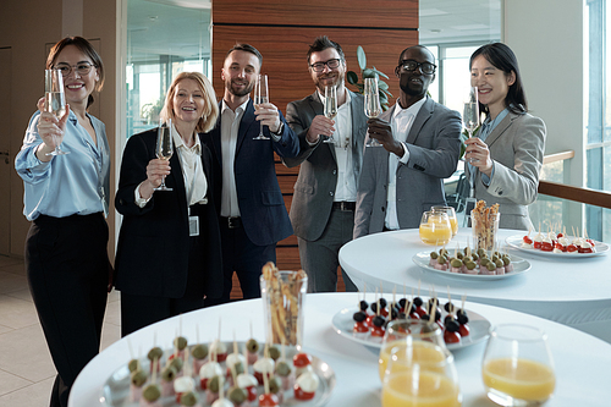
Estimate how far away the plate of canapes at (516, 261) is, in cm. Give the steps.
Endpoints: (413, 256), (528, 270)
Physical span ≈ 34.9 cm
Apparent span = sqrt((528 - 413)^2 + (270 - 256)^2) = 116 px
Focal length ≈ 530 px
Distance from the camera = focal length * physical span / apparent span = 530 * 34.9 / 116 = 159.5 cm
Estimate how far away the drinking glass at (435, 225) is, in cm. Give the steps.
Endpoints: (435, 211), (435, 245)
Physical span ≈ 13.2 cm
Apparent span = 245 - 211 = 34 px
Distance from the camera = focal length * physical span / apparent span = 530 * 13.2 / 34 = 205.8 cm
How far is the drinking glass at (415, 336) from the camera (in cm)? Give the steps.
Endpoints: (380, 351), (448, 350)
Physical span ≈ 10.0 cm
Apparent span = sqrt((448 - 380)^2 + (351 - 350)^2) = 68 px
Distance from the camera = focal length * physical span / apparent span = 530 * 10.0 / 68 = 77.9 cm
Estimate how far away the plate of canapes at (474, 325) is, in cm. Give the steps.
Endpoints: (332, 325), (490, 329)
Physical span ≈ 32.6 cm
Apparent span = sqrt((490 - 332)^2 + (329 - 325)^2) = 158 px
Distance from the camera = focal length * physical span / apparent span = 530 * 32.6 / 158 = 109.4 cm
